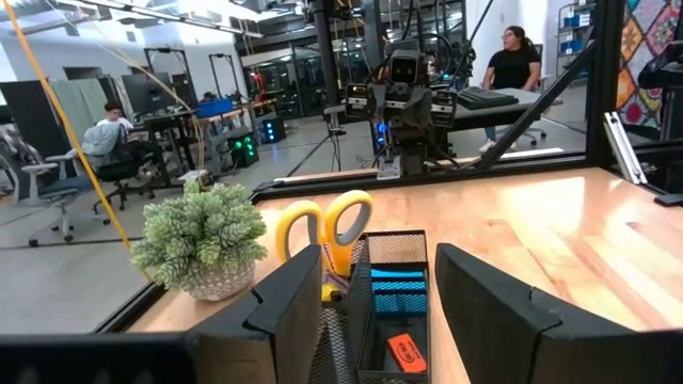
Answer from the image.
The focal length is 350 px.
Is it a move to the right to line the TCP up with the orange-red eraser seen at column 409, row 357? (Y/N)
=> Y
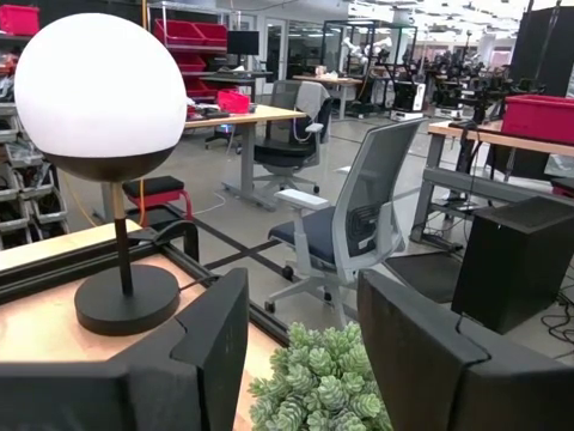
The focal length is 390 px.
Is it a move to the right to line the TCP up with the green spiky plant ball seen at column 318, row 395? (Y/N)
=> Y
